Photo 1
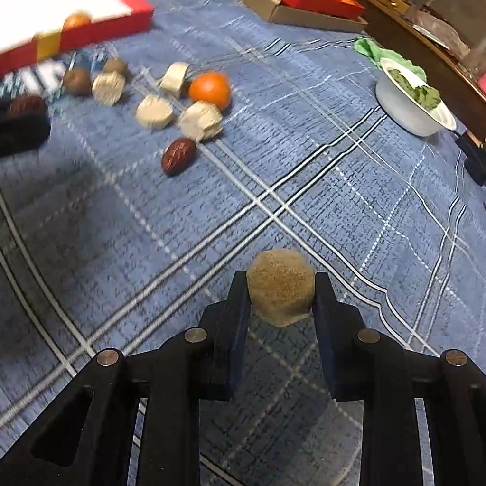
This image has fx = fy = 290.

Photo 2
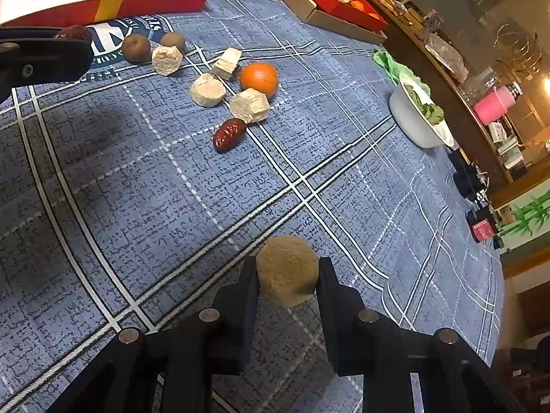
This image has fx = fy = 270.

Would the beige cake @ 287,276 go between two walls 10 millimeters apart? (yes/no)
No
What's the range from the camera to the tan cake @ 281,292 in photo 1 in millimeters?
That's 101 millimeters.
